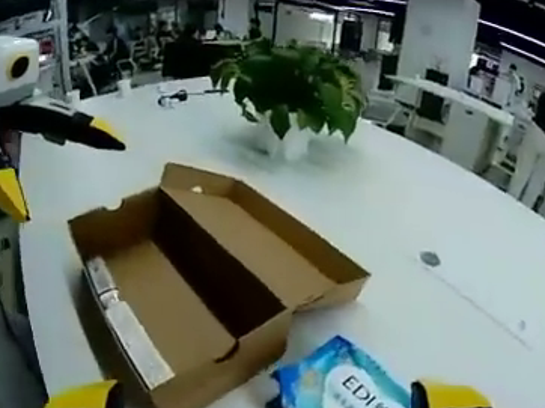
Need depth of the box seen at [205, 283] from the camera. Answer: 0.407 metres
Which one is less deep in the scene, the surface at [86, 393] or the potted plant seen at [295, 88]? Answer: The surface at [86, 393]
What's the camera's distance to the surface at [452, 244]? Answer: 0.552 metres
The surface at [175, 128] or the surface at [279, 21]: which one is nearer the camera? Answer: The surface at [175, 128]
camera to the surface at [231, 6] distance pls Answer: 5.737 metres
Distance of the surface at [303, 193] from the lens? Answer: 0.658 metres
